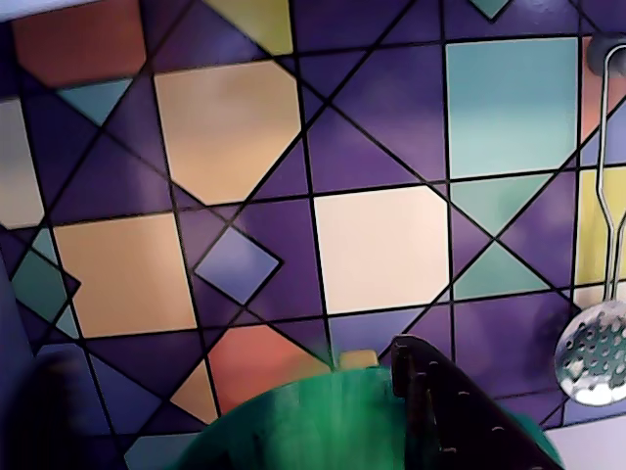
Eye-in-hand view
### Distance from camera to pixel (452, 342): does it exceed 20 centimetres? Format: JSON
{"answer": true}

